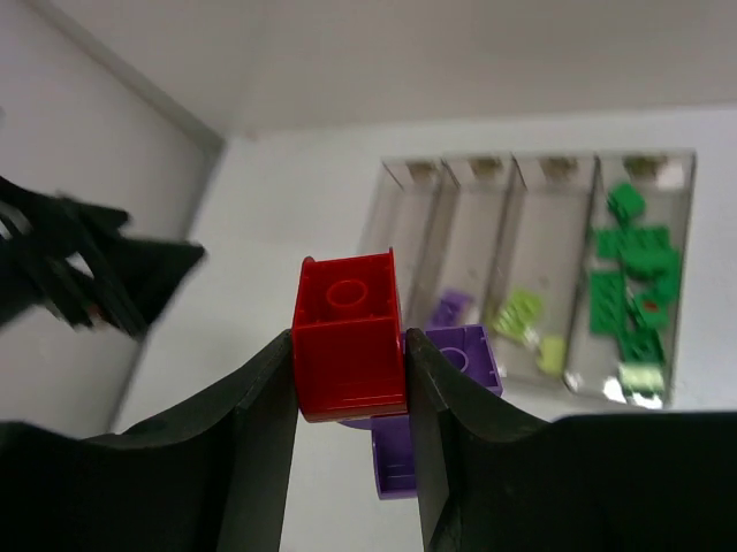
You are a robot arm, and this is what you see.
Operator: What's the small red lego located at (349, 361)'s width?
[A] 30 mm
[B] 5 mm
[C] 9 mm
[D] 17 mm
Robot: A
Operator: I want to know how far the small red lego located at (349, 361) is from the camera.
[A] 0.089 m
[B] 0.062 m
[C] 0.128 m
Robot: C
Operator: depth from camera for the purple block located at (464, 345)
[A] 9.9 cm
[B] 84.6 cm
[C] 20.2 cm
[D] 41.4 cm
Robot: C
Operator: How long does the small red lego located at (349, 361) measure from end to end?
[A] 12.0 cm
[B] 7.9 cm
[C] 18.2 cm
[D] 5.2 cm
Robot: D
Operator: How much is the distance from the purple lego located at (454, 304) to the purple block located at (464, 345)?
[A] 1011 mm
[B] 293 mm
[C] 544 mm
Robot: B
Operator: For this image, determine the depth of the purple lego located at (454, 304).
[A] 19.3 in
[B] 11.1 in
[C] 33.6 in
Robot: A
